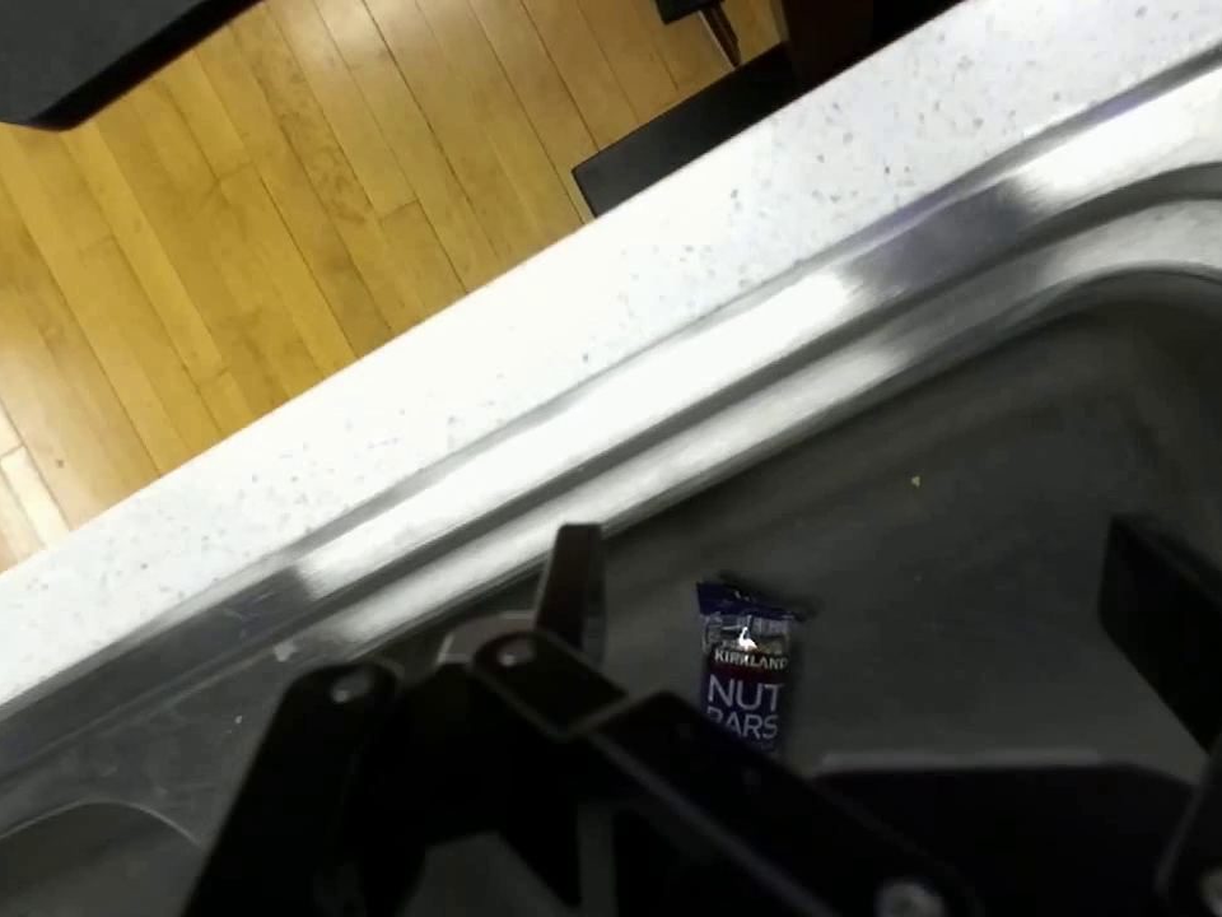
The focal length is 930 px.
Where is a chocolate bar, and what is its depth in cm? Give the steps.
Position in the image: (750, 668)
Edges: (703, 659), (791, 671)
Size in the image = √((791 − 703)² + (671 − 659)²) = 89 px
Real size ≈ 3.8 cm
Depth = focal length × real size ÷ size in the image = 930 × 3.8 ÷ 89 = 39.7 cm
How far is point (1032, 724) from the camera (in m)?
0.39
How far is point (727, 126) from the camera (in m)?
1.02
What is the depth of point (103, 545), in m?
0.31
